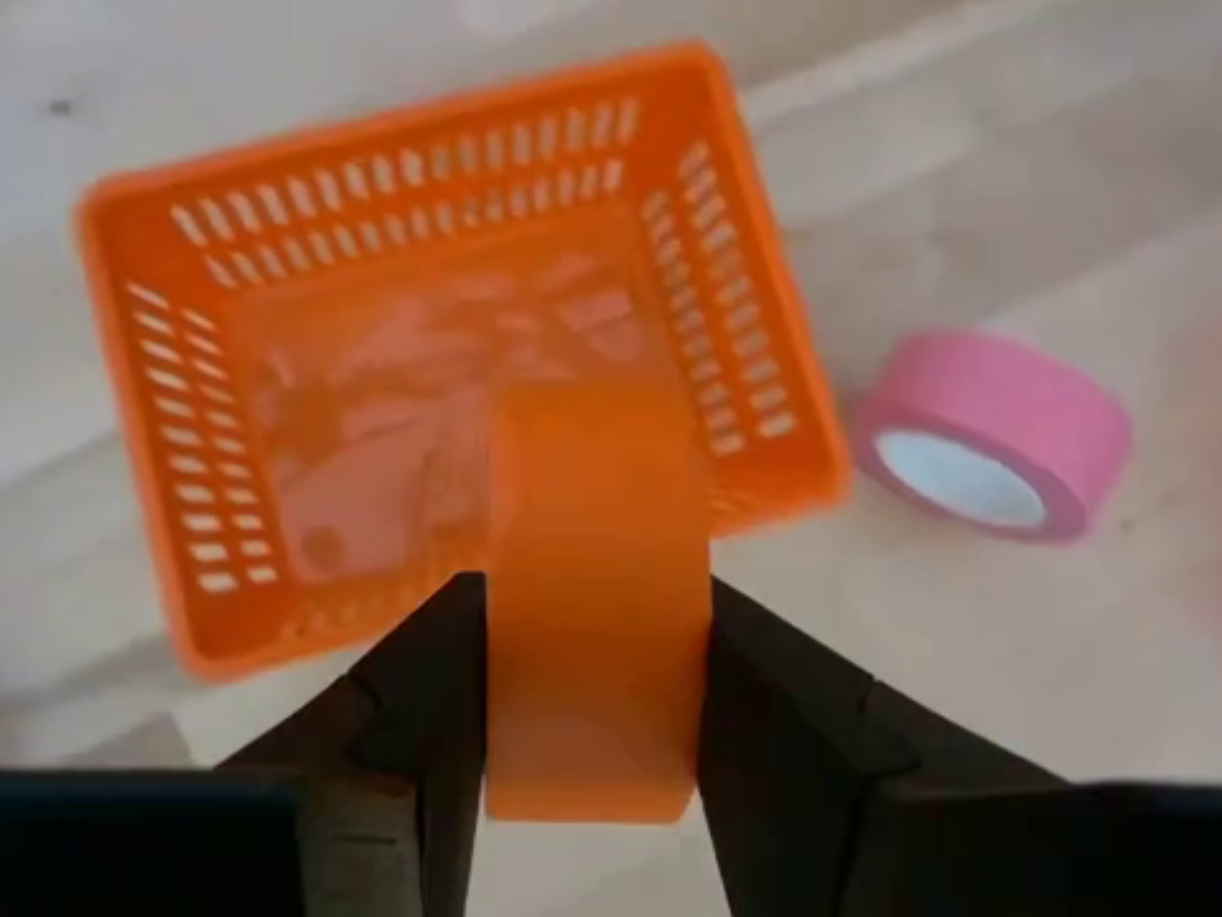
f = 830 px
How far is it from the orange tape roll located at (602, 559) over to the pink tape roll located at (991, 436)?

0.143m

What is the true length of the orange tape roll located at (602, 559), not its size in pixels?

0.051m

Verify: width of the orange tape roll located at (602, 559) > 0.01m? (Y/N)

Y

